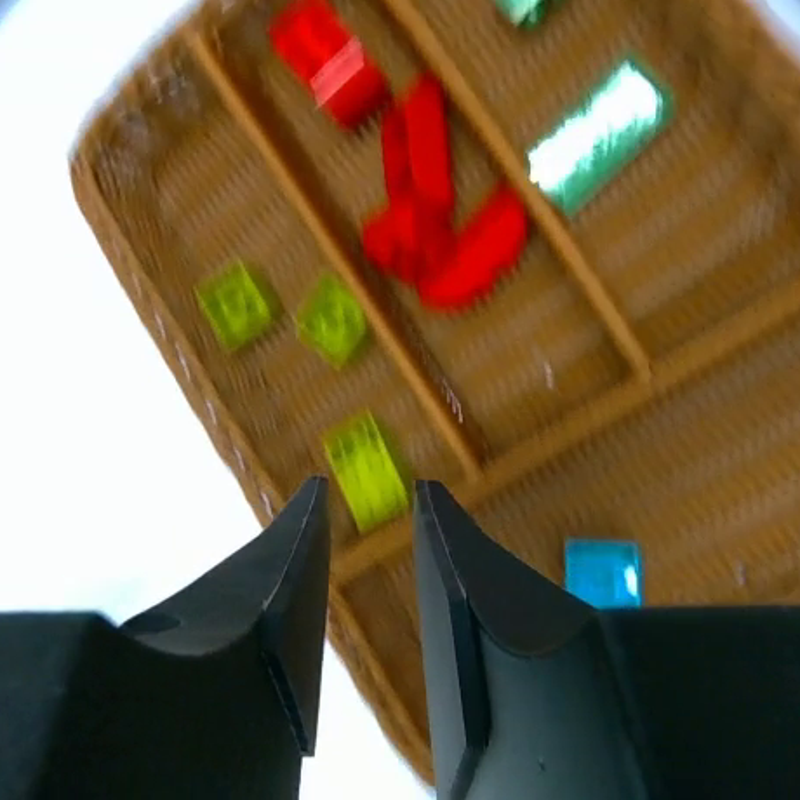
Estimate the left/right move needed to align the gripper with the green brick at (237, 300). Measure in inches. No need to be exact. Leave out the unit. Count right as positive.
-3
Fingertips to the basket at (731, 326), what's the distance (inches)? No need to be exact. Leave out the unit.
7
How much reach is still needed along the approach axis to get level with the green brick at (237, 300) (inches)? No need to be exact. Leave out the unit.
8
